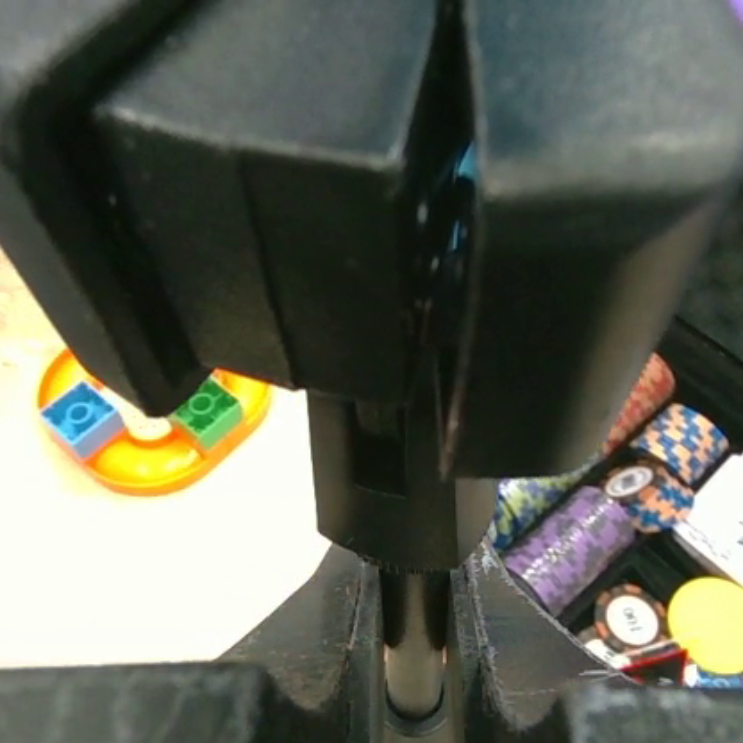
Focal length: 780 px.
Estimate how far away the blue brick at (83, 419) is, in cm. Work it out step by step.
True size ≈ 3.8 cm
Endpoints: (63, 395), (105, 446)
Apparent size = sqrt((105 - 63)^2 + (446 - 395)^2) = 66 px
Distance from the camera = focal length * true size / apparent size = 780 * 3.8 / 66 = 44.9 cm
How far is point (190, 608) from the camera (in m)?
0.411
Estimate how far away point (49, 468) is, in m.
0.451
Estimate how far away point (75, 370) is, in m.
0.467
